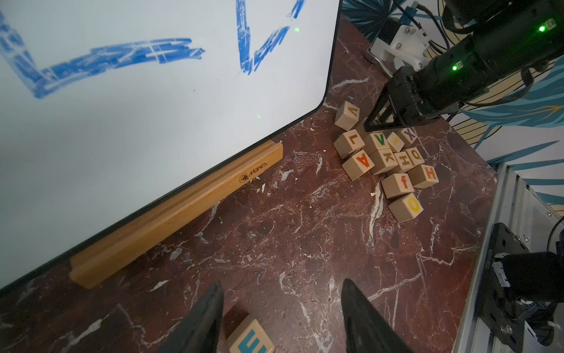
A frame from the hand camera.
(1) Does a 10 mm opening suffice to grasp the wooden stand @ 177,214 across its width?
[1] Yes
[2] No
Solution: [2] No
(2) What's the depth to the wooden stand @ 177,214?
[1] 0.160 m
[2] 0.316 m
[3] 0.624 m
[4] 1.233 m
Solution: [1] 0.160 m
